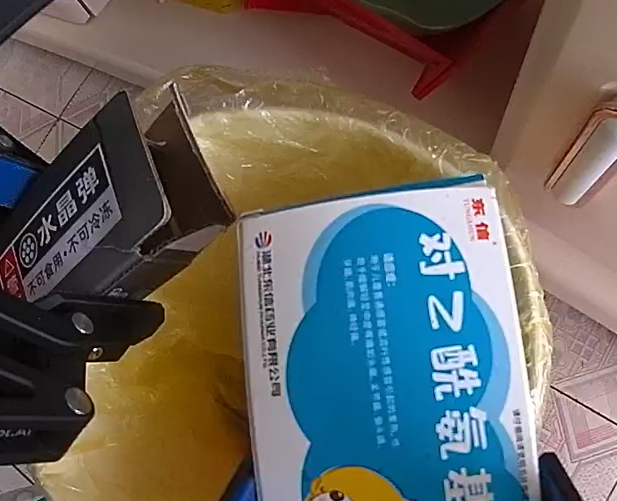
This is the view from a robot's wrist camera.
Prompt: Need to know the nearer one: the point at (83,438) or the point at (201,466).
Response: point at (83,438)

Prompt: State how much farther from the camera the point at (210,47) is than the point at (177,372). I need it in mm. A rough figure will do. Just the number.
Response: 142

Prompt: how far away is the point at (491,278) from the camera in this shot
I need it in mm. A rough figure will do. Just the number.
Response: 102

Prompt: need distance the point at (177,372) to the point at (51,393)
I need it in mm. A rough figure will do. Just the number.
Response: 236

Prompt: the camera and the point at (387,306) more than 60 mm apart? (Y/N)
Response: Y

Prompt: What's the distance from my viewpoint to the point at (51,393)? I need it in mm. A rough figure will do. Just the number.
Response: 100

